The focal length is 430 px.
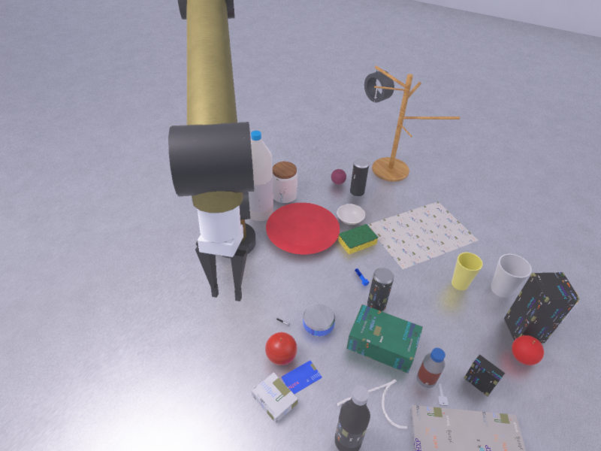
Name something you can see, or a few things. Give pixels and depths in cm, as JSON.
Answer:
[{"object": "can", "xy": [380, 289], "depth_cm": 112.0}, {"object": "ball", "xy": [338, 177], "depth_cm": 155.2}, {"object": "cup", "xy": [464, 274], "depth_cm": 120.1}]

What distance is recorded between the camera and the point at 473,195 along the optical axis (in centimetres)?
156.8

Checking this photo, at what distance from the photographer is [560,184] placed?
1.625 metres

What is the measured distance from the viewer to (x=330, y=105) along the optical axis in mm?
2008

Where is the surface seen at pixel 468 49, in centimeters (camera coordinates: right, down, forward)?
(97.5, -102.3, 251.6)

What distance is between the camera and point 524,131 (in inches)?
74.37

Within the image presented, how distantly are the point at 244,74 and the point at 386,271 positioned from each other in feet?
4.897

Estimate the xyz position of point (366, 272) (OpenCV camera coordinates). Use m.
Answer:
(0.197, 0.140, 1.297)

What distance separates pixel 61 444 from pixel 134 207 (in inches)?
29.99

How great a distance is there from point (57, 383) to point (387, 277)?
2.754ft

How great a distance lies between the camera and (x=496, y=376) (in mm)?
980

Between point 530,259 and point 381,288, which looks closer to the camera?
point 381,288

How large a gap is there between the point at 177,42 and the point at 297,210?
1.582 m

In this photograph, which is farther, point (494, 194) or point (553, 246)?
point (494, 194)

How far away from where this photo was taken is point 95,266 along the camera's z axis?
1.288 m

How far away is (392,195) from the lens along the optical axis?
1557 millimetres

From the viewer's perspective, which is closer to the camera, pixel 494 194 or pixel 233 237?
pixel 233 237

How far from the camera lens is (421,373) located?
1.025 m
